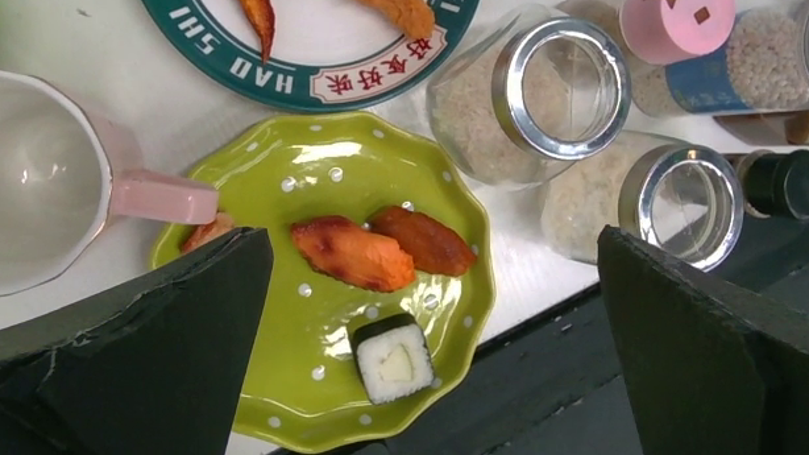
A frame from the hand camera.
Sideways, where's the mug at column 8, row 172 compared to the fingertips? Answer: Left by 21.4 centimeters.
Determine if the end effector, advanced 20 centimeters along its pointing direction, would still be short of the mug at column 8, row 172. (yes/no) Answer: No.
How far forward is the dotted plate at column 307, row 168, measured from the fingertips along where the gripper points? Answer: 13.2 centimeters.
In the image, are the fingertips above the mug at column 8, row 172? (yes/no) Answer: No.
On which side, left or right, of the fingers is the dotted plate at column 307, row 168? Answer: Left.
